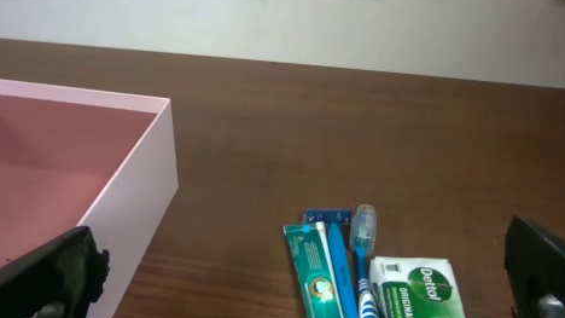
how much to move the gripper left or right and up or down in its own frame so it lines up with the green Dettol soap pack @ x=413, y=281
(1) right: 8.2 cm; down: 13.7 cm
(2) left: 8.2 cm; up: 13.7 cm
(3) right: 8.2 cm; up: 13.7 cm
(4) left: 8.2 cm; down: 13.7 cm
1
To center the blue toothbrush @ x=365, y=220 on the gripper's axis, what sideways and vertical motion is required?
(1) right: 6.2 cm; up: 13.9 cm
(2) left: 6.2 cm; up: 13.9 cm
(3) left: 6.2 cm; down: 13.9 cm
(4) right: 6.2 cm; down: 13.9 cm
4
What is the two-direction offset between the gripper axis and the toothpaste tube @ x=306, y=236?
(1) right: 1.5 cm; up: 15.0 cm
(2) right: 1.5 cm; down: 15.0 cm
2
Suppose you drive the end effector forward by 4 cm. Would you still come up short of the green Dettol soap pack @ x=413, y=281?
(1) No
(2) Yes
2
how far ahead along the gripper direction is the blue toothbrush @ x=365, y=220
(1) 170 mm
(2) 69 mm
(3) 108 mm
1
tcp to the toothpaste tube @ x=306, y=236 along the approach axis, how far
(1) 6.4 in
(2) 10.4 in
1
